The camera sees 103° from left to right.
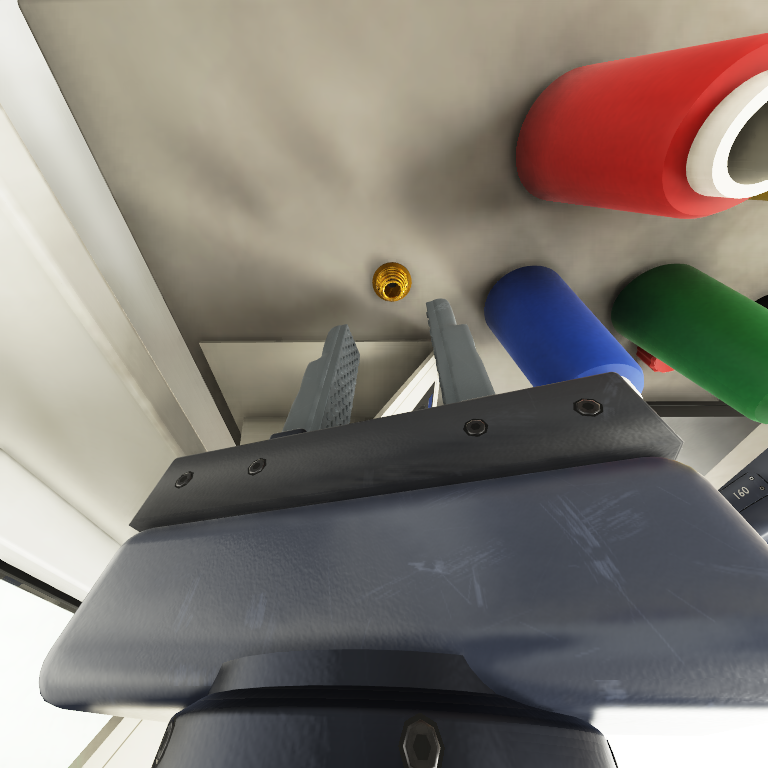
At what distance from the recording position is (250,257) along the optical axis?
20.1 centimetres

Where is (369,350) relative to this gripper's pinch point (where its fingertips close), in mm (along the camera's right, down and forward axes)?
(-15, 1, 87)

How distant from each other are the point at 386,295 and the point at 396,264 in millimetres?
22

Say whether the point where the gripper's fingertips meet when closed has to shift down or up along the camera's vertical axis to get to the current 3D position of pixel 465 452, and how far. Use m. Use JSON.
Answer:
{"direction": "down", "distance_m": 0.040}

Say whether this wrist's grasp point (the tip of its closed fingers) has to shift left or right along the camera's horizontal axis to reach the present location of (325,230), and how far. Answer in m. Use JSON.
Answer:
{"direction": "left", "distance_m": 0.040}

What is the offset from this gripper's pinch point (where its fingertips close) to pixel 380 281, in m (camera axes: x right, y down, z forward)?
(-0.006, -0.040, 0.045)

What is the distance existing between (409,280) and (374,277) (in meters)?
0.024

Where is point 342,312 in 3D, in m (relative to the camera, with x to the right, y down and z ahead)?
(-0.031, -0.053, 0.224)

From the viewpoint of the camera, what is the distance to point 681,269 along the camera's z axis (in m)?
0.187

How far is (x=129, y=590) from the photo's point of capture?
0.055 m

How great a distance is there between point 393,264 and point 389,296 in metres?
0.022

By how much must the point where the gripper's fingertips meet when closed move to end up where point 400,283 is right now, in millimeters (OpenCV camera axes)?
(7, -37, 41)

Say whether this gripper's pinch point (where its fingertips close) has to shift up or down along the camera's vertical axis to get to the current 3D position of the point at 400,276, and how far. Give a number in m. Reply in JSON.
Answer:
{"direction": "up", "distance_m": 0.043}

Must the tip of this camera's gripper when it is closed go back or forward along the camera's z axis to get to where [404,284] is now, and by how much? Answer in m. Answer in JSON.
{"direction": "forward", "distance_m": 0.046}

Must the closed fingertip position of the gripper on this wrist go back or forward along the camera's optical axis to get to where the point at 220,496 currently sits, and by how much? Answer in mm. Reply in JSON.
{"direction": "back", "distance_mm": 86}

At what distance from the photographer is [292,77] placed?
0.484 ft

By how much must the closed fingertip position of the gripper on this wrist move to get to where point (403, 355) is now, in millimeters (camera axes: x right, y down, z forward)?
(12, 4, 89)

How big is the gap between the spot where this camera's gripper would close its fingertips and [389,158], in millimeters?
97

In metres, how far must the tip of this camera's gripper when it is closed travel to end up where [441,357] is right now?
0.054

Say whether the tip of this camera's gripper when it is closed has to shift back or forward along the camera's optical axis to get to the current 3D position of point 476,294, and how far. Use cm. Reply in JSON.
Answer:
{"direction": "forward", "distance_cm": 6.0}
